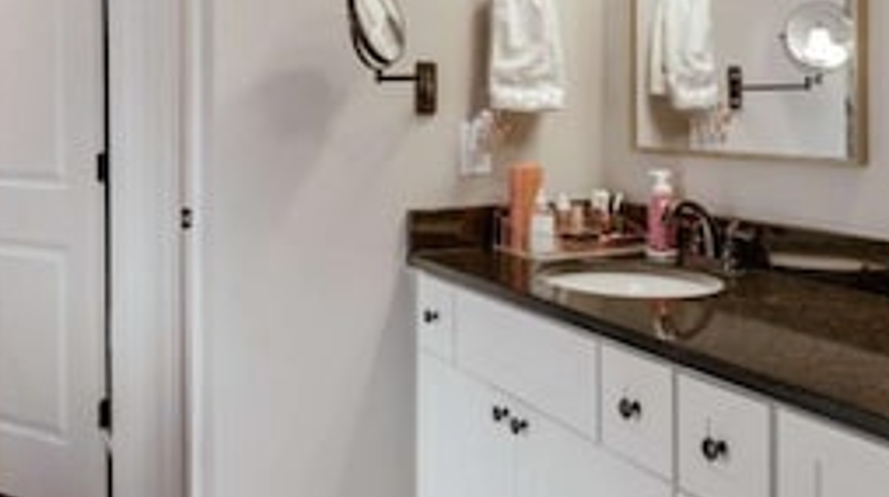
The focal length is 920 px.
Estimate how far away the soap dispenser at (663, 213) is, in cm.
205.5
